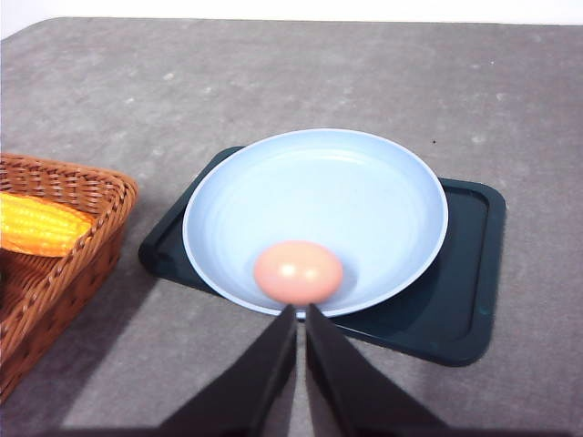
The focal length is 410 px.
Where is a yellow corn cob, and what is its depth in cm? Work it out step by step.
Pixel: (39, 227)
Edges: (38, 255), (47, 200)
Size in the image = sqrt((47 - 38)^2 + (255 - 200)^2) = 56 px
Actual size ≈ 4.2 cm
Distance = focal length * actual size / size in the image = 410 * 4.2 / 56 = 30.8 cm
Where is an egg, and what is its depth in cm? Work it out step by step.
Pixel: (294, 272)
Edges: (253, 273), (342, 273)
Size in the image = 342 - 253 = 89 px
Actual size ≈ 5.7 cm
Distance = focal length * actual size / size in the image = 410 * 5.7 / 89 = 26.3 cm
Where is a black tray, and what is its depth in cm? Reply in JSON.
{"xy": [438, 320], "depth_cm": 26.6}
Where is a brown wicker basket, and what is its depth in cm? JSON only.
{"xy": [46, 290], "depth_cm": 24.5}
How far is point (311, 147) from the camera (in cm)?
37.8
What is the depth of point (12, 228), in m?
0.31
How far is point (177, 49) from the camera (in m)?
0.63
